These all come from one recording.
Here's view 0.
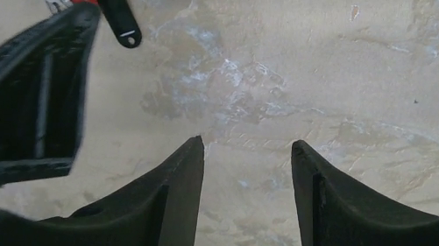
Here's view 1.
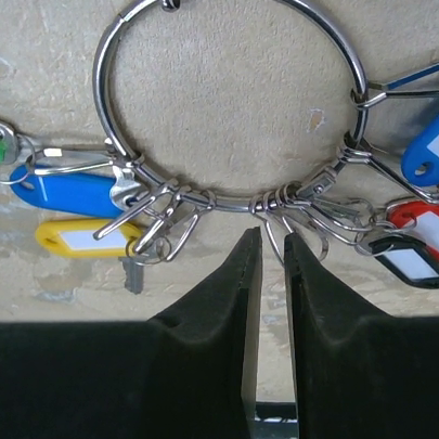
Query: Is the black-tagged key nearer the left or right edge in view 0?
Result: left
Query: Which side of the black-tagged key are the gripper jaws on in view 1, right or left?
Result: left
